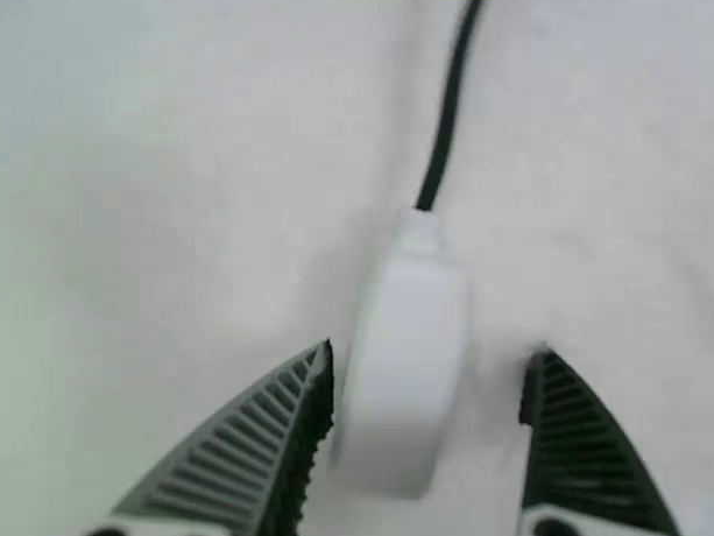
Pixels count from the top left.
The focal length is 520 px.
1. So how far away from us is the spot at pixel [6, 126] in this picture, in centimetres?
Roughly 12.8 centimetres.
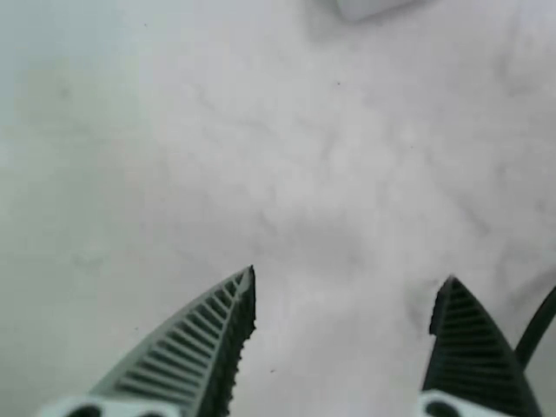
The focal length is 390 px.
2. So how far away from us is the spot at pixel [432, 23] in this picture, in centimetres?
Roughly 15.7 centimetres.
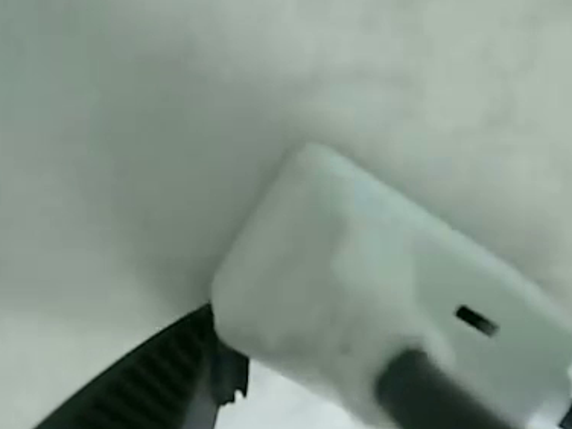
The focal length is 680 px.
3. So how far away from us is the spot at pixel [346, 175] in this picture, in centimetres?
Roughly 9.9 centimetres.
